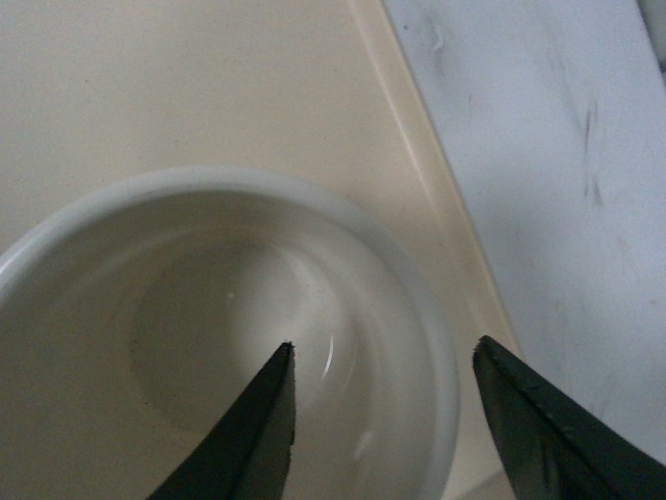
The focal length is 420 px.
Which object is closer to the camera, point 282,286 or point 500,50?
point 282,286

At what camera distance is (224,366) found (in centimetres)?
15.7

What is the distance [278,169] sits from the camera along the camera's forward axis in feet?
0.554

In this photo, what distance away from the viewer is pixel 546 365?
19.8 cm

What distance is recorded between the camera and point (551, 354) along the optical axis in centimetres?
19.9

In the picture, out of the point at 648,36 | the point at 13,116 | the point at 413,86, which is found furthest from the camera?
the point at 648,36

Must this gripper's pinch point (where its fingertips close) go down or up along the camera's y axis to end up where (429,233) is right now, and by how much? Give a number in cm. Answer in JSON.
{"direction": "up", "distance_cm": 3.2}

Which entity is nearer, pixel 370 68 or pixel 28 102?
pixel 28 102

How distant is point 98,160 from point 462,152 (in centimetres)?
15.3

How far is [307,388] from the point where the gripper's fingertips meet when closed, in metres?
0.074

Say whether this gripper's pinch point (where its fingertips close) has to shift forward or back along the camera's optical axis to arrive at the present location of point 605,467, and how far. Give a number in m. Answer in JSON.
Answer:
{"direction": "back", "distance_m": 0.039}

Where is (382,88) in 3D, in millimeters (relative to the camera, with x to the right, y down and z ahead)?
(22, -74, 182)

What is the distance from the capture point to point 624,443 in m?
0.065

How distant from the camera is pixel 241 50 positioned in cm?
16.8

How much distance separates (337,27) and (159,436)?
0.178 meters

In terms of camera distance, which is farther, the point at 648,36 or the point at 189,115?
the point at 648,36

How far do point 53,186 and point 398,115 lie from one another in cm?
14.0

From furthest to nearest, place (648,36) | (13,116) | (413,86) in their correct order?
(648,36)
(413,86)
(13,116)

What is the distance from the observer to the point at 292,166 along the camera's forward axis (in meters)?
0.171

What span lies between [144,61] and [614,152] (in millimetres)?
225

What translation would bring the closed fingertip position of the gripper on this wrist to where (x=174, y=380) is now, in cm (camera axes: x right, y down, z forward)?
(-6.6, 2.3, 5.0)

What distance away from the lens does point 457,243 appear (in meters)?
0.186

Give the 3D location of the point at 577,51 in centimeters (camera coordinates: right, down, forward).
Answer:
(12.3, -10.3, 20.7)

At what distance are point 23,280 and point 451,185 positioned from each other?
15.7 cm

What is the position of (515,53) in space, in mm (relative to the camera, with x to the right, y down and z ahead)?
(88, -97, 199)

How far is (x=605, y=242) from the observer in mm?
208

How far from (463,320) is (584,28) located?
0.530ft
